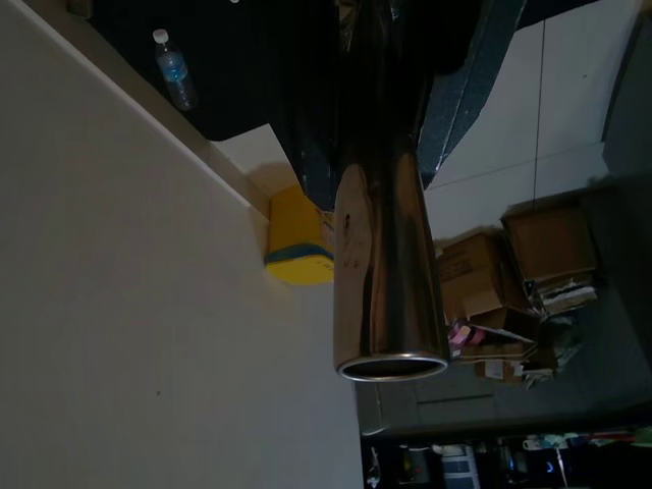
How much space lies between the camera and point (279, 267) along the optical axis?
45.22 inches

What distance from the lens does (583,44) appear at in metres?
0.90

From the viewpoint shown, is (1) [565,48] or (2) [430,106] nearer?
(2) [430,106]

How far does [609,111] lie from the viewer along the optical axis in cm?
106.1

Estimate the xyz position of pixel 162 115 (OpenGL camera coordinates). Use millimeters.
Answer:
(-361, 274, -907)

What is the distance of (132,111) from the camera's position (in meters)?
0.84

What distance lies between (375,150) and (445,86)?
1.5cm

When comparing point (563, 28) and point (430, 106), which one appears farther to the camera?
point (563, 28)

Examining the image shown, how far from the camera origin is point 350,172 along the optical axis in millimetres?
73

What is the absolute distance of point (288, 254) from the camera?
112.4 centimetres

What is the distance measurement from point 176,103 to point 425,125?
950 millimetres

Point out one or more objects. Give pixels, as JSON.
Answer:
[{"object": "small yellow lidded bin", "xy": [297, 239]}]

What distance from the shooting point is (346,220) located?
7.1 centimetres

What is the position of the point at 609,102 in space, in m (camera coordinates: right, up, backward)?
(0.700, 0.340, -1.015)

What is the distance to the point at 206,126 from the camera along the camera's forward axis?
1.01m

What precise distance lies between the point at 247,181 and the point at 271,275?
0.27 meters

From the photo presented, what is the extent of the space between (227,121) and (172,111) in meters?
0.12
